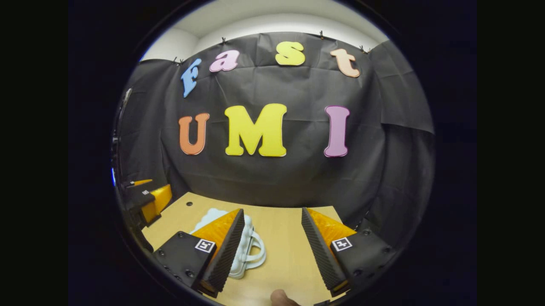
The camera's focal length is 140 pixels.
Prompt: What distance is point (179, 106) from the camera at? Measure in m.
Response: 0.820 meters

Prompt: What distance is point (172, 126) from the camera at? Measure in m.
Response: 0.869 meters

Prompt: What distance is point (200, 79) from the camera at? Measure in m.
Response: 0.739 meters

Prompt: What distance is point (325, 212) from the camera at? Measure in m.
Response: 0.784 meters

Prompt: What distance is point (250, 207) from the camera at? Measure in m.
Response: 0.863 meters

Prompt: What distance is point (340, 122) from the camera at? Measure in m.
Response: 0.678 meters

